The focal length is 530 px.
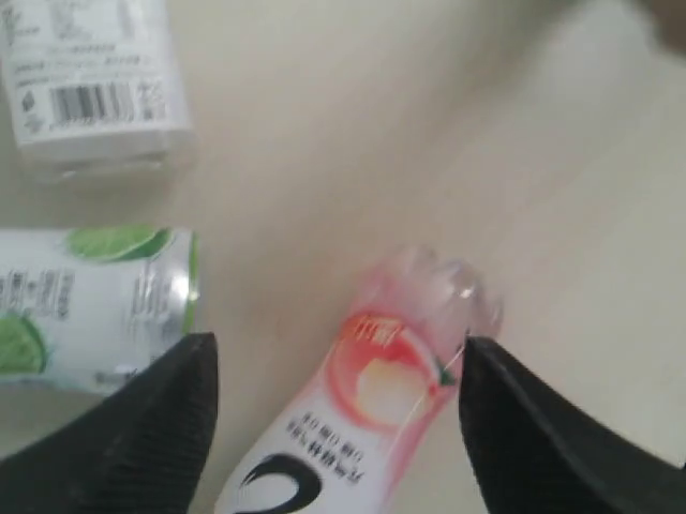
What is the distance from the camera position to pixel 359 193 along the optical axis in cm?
27.7

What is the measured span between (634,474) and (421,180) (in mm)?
227

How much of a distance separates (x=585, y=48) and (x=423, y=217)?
0.475ft

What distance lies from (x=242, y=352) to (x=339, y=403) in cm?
6.4

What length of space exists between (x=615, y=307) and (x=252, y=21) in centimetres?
26.5

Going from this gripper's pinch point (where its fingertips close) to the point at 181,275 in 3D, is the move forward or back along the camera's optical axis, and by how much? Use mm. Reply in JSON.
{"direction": "forward", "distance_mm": 72}

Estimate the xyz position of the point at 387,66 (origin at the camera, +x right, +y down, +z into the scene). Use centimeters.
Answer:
(2.5, -8.8, 28.1)

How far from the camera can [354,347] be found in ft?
0.76

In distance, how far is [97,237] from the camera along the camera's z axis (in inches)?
7.70

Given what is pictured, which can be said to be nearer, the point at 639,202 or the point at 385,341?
the point at 385,341

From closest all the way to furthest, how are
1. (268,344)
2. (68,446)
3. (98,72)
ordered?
(68,446) → (98,72) → (268,344)

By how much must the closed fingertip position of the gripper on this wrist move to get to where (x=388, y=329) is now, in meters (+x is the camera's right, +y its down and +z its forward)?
(0.018, 0.009, 0.104)

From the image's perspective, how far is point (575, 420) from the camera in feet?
0.27

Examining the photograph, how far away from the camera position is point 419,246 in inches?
11.32

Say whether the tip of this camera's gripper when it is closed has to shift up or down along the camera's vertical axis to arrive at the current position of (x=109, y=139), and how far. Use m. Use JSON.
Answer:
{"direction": "up", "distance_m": 0.064}

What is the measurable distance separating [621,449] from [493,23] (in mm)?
271

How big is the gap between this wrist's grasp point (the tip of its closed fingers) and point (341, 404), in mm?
109

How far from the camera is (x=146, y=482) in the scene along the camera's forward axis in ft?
0.26

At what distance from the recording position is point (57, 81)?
0.18m

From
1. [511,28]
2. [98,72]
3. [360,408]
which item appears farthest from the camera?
[511,28]

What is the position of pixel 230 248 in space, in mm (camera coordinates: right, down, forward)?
(-54, 8, 260)

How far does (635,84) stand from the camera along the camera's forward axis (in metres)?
0.33

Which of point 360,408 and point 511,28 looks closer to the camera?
point 360,408

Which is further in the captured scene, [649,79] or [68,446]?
[649,79]

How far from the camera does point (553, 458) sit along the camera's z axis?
76mm

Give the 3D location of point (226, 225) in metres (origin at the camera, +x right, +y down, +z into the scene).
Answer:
(-0.056, -0.004, 0.259)

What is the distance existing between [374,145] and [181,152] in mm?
111
